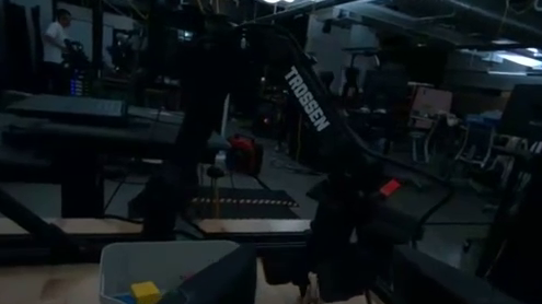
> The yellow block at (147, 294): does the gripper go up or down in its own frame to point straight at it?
Down.
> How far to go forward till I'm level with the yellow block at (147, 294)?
Roughly 30.3cm.
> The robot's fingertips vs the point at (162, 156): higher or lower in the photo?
Lower.
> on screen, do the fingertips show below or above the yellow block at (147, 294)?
Above.
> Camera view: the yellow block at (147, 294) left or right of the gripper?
Left.
